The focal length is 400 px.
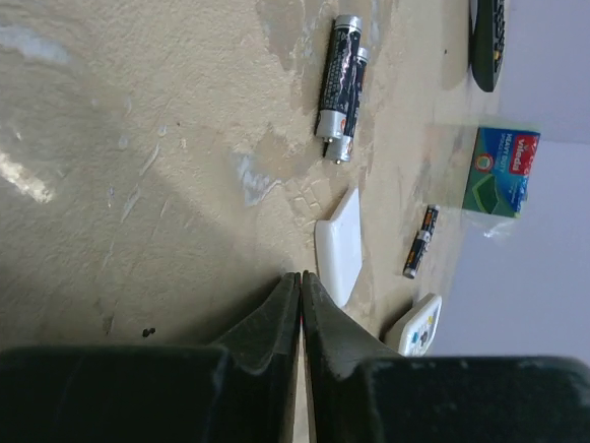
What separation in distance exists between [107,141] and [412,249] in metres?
0.283

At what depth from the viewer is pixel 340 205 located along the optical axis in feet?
0.580

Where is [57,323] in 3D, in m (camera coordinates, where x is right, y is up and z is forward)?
(-0.045, -0.019, 0.075)

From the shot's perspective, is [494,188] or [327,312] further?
[494,188]

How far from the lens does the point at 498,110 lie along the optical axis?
73.9cm

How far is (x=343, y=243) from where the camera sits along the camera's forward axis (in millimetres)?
177

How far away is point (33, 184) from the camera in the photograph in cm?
6.6

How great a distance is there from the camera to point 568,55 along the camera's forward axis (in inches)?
24.34

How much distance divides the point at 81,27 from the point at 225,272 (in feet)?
0.229

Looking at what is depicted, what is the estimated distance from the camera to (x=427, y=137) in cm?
29.6

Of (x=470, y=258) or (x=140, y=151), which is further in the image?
(x=470, y=258)

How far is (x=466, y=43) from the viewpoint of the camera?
35.6 centimetres

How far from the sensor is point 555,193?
0.704m

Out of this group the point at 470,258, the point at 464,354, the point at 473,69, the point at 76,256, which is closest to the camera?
the point at 76,256

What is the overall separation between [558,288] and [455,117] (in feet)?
1.348

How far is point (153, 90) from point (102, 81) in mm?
12

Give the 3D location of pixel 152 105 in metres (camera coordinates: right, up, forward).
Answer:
(-0.029, 0.024, 0.084)

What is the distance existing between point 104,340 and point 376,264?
0.610 ft

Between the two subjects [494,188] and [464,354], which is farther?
[464,354]

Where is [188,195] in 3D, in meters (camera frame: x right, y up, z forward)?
(-0.026, 0.006, 0.097)

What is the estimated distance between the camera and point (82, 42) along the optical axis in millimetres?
69

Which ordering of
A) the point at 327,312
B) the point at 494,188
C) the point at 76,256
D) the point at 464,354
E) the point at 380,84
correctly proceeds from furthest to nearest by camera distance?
1. the point at 464,354
2. the point at 494,188
3. the point at 380,84
4. the point at 327,312
5. the point at 76,256

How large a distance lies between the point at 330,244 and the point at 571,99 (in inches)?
28.48
